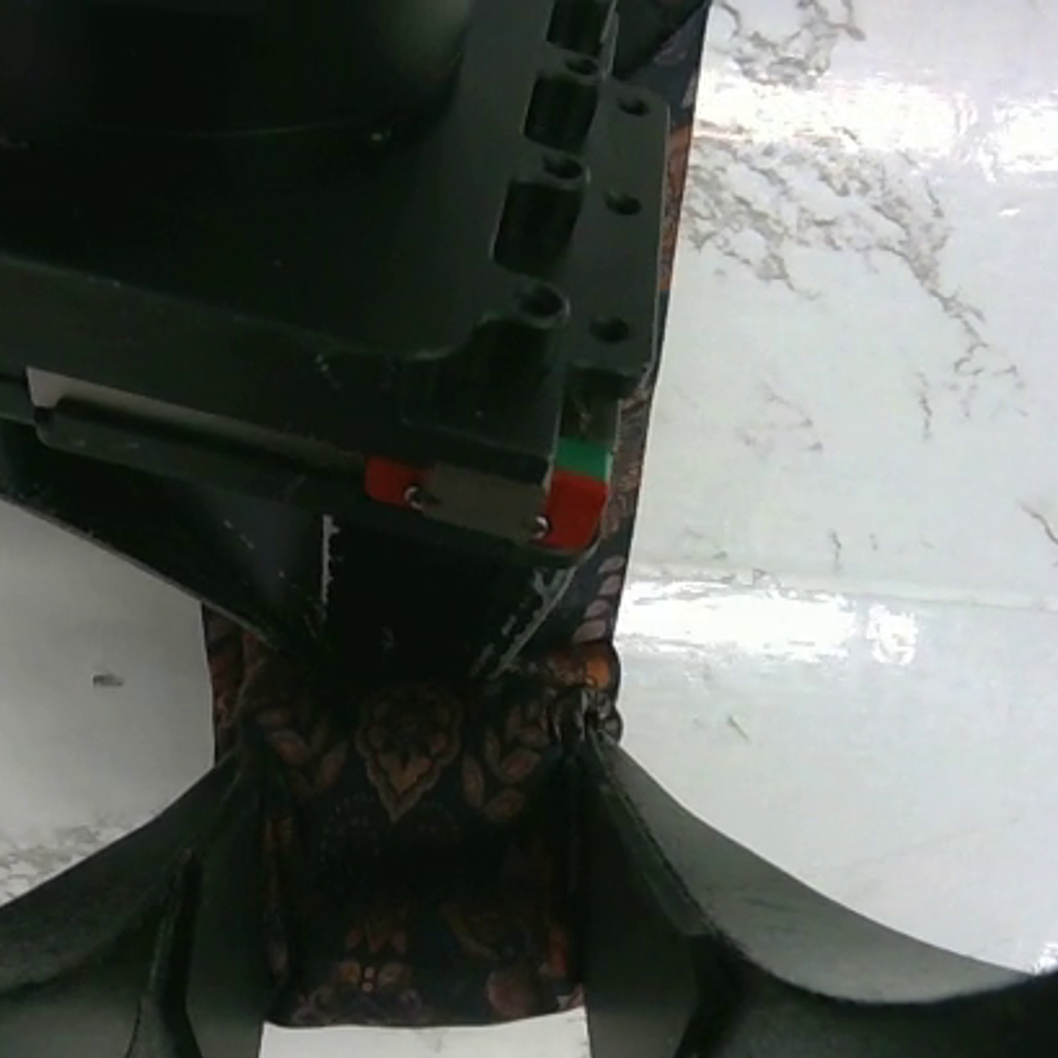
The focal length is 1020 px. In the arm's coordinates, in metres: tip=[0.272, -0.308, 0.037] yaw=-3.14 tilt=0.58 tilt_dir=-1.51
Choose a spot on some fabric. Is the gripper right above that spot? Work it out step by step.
Fabric: at (425, 842)
Going straight down, the gripper lands at: (425, 751)
Offset right in the picture ≈ 0.001 m
Offset up in the picture ≈ 0.001 m
Picture right, in the arm's axes = (cos(yaw), sin(yaw)) = (cos(-3.14), sin(-3.14)) = (-1.000, -0.002)
Picture up, in the arm's axes = (-sin(yaw), cos(yaw)) = (0.002, -1.000)
Move = offset right × picture right + offset up × picture up = 0.001 × (-1.000, -0.002) + 0.001 × (0.002, -1.000) = (-0.001, -0.001) m
Target = tip + move = (0.272, -0.308) + (-0.001, -0.001) = (0.271, -0.309) m
Distance to move = √((-0.001)² + (-0.001)²) = 0.001 m
Lined up (within 0.02 m)? 0.001 < 0.02, so yes
